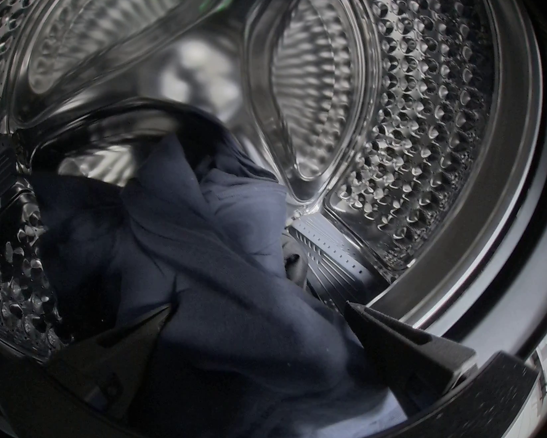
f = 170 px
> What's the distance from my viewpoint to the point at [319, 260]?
0.216m.
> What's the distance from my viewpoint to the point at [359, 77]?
0.211m.
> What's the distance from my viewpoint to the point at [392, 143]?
0.214m.
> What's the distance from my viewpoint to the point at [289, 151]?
0.225m.
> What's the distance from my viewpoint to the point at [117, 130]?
0.121m.
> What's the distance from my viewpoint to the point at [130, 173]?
0.154m.
